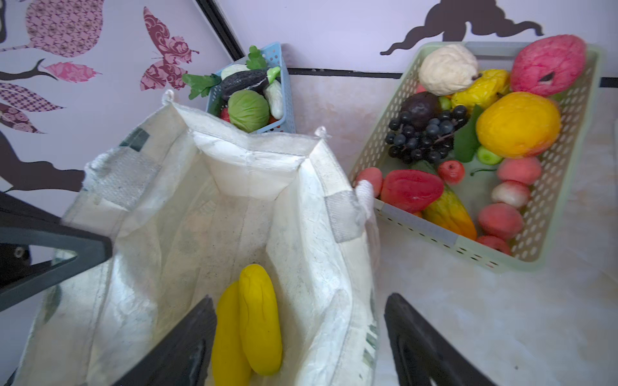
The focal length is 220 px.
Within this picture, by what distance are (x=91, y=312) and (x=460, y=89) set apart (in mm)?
465

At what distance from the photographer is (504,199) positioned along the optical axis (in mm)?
273

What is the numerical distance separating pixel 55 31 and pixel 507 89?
0.791 m

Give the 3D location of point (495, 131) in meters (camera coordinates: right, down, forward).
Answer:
(0.237, -0.060, 0.262)

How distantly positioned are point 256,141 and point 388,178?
0.183m

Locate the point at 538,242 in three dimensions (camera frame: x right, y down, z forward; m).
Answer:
(0.228, 0.053, 0.207)

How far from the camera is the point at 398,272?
11.85 inches

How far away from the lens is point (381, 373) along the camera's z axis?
0.260m

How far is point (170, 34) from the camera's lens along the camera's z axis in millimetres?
563

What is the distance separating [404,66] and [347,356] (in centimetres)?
52.4

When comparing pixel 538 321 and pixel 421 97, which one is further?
pixel 421 97

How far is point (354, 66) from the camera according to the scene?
1.799 ft

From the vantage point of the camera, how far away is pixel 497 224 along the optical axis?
25.5 centimetres

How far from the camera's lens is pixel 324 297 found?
0.223m

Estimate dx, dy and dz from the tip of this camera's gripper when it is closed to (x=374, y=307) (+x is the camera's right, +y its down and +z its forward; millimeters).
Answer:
(59, 40, 76)

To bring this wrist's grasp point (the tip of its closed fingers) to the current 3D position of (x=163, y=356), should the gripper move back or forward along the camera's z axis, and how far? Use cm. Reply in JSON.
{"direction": "back", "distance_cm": 3.1}

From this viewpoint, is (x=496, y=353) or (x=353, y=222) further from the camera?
(x=496, y=353)

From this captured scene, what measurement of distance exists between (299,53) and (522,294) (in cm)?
63.8

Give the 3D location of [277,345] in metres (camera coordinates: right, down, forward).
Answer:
(-0.028, 0.182, 0.260)

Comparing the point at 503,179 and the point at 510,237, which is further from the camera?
the point at 503,179

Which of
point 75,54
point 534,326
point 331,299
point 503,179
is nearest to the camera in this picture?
point 331,299

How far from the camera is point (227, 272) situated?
1.133 feet

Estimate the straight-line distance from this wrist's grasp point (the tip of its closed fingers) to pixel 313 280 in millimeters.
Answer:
148

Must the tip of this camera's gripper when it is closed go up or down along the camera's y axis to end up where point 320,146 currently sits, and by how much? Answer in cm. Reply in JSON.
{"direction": "up", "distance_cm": 8.1}

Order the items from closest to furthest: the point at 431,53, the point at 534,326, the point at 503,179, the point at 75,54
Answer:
the point at 534,326, the point at 503,179, the point at 431,53, the point at 75,54

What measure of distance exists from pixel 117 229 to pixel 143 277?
0.039m

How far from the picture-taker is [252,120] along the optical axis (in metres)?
0.463
